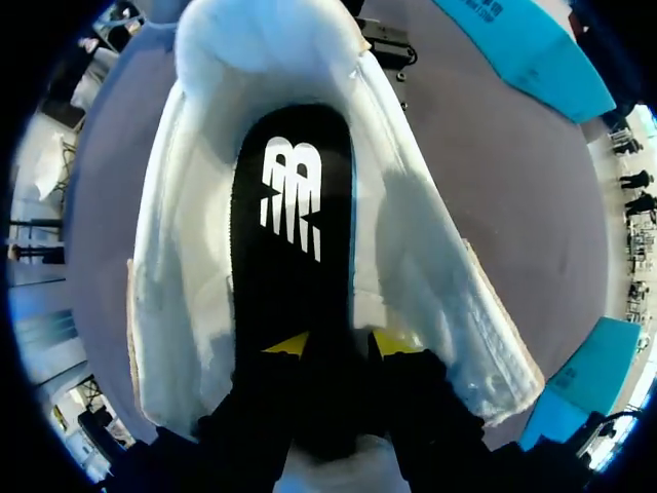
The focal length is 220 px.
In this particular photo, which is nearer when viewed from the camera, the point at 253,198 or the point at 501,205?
the point at 253,198

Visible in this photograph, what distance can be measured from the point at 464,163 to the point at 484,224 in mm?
50

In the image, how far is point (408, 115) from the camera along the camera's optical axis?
13.6cm

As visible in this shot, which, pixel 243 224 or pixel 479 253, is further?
pixel 479 253

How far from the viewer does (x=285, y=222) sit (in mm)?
92

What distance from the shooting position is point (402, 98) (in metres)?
0.092

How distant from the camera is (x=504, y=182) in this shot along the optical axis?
144 mm

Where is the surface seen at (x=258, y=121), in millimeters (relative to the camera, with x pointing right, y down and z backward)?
(-43, -67, -90)

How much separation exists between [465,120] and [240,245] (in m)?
0.197

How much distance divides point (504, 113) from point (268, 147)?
239 millimetres

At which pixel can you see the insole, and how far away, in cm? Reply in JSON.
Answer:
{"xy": [298, 236], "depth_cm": 9.3}

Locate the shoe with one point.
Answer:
(421, 267)

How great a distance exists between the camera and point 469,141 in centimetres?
14.1

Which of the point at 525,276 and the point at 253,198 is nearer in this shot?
the point at 253,198

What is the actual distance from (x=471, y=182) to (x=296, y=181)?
0.435 feet

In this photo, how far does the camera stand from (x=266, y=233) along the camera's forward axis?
0.093 meters

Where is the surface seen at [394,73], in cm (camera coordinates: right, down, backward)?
(2.9, -10.1, -8.8)

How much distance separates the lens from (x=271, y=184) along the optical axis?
0.301 feet

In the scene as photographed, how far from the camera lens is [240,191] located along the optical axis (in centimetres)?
9.2
